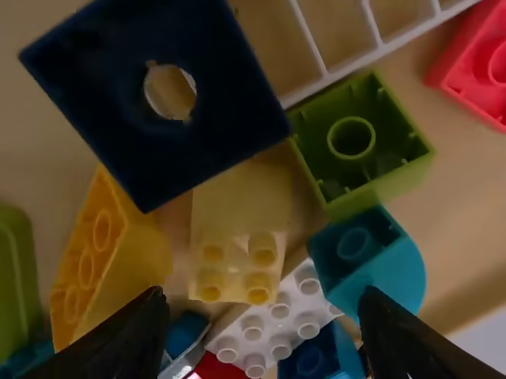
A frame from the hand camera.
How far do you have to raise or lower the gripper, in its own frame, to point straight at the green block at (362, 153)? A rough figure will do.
up by 4 cm
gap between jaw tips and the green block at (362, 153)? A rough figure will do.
roughly 5 cm
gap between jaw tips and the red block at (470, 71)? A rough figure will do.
roughly 9 cm
